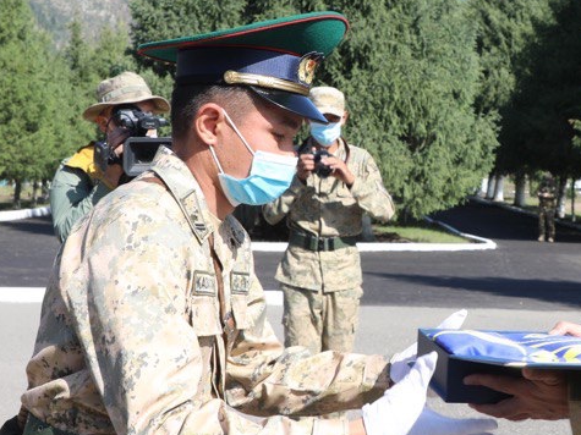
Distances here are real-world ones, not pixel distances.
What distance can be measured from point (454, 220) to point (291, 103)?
122 ft

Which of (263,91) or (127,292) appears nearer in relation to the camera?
(127,292)

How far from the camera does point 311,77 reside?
2738 millimetres

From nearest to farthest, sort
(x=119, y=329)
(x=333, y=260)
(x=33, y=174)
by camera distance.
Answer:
1. (x=119, y=329)
2. (x=333, y=260)
3. (x=33, y=174)

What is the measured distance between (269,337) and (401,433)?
72cm

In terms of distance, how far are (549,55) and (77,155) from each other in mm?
29235

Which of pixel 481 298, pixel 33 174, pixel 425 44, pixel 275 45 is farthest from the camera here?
pixel 33 174

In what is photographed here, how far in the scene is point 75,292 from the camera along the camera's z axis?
2.28 meters

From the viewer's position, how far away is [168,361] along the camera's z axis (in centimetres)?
215

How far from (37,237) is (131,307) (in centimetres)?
2661

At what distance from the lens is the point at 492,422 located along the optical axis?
7.96 ft

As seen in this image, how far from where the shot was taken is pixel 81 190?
19.6ft

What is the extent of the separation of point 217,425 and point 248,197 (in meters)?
0.75

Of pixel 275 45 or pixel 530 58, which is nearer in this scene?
pixel 275 45

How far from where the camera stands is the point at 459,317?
2.85m

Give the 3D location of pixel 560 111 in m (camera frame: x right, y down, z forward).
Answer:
(8.00, -3.14, 32.57)

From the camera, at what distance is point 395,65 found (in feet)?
85.8

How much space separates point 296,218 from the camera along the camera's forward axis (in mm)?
7340

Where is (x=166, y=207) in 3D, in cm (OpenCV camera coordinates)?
(-25, -2, 237)

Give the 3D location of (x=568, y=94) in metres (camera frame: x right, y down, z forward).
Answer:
(8.13, -3.61, 32.19)

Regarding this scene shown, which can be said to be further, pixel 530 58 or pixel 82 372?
pixel 530 58

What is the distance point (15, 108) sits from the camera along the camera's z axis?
40.7m

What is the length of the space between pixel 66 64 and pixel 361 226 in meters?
46.3
